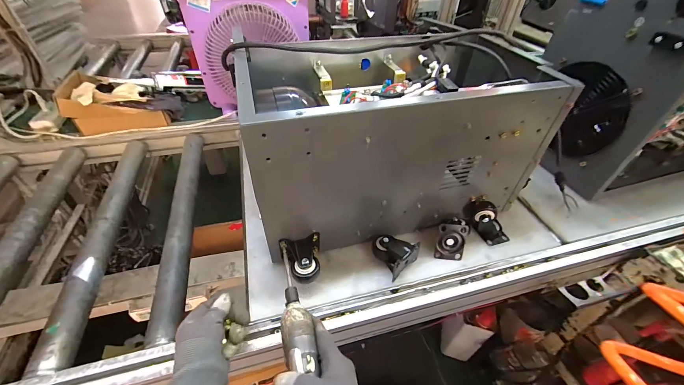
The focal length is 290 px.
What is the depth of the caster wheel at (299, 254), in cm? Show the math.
Edges: (309, 234), (309, 282)
Real size ≈ 7.8 cm
Size in the image = 282 − 234 = 48 px
Depth = focal length × real size ÷ size in the image = 290 × 7.8 ÷ 48 = 47.1 cm
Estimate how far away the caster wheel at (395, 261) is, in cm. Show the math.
Edges: (390, 271), (419, 242)
Real size ≈ 7.2 cm
Size in the image = √((419 − 390)² + (271 − 242)²) = 41 px
Depth = focal length × real size ÷ size in the image = 290 × 7.2 ÷ 41 = 50.9 cm
